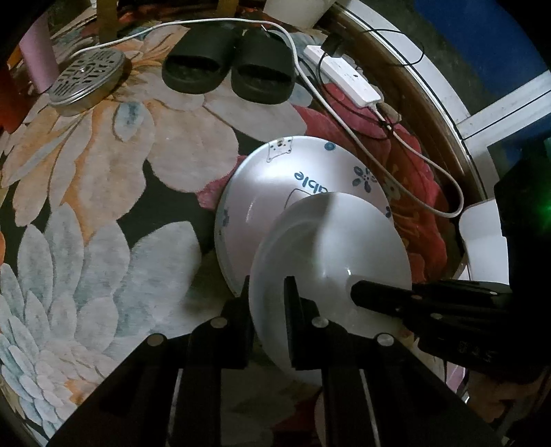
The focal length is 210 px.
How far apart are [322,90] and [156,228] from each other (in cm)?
35.2

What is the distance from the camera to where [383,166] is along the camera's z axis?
325 millimetres

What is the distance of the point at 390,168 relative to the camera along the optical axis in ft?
1.088

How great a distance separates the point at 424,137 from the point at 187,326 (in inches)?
24.08

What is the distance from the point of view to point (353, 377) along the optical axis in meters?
0.050

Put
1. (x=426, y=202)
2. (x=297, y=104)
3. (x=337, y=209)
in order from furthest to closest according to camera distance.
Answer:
(x=426, y=202)
(x=297, y=104)
(x=337, y=209)

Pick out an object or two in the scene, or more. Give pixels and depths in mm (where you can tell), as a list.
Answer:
- white bowl (330, 254): 148 mm
- perforated tin (86, 80)
- power strip (348, 75): 328 mm
- printed plate (275, 185): 203 mm
- rug (103, 206): 170 mm
- slippers (227, 65): 232 mm

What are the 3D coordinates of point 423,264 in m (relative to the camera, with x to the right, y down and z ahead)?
(0.264, 0.063, 0.303)

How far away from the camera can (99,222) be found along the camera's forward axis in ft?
0.543

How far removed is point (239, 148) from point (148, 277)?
6.95 inches

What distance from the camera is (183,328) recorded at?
0.176m

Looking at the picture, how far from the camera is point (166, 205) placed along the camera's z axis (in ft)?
0.643

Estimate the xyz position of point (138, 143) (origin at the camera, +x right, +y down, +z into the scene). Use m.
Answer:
(-0.158, -0.100, 0.196)

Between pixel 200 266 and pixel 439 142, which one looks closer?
pixel 200 266

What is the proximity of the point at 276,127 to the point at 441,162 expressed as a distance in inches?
17.30

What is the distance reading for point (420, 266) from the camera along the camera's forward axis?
0.300 m

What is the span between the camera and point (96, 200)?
6.59 inches
